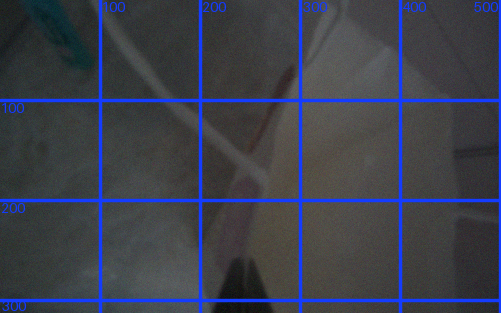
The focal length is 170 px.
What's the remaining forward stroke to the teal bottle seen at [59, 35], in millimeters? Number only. 185
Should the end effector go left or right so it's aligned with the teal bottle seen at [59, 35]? left
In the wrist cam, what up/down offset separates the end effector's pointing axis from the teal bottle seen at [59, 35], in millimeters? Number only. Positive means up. 123
